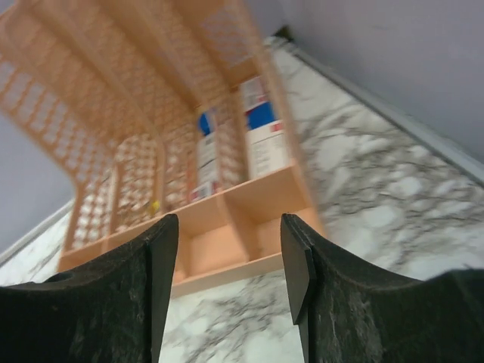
Question: How much do the fingers need to go left or right to get in line with the orange organiser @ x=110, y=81?
[A] 7.7 inches right [B] 7.7 inches left
Answer: B

Question: Would the orange organiser remain out ahead of the end effector after it moves 20 inches forward?
[A] No [B] Yes
Answer: A

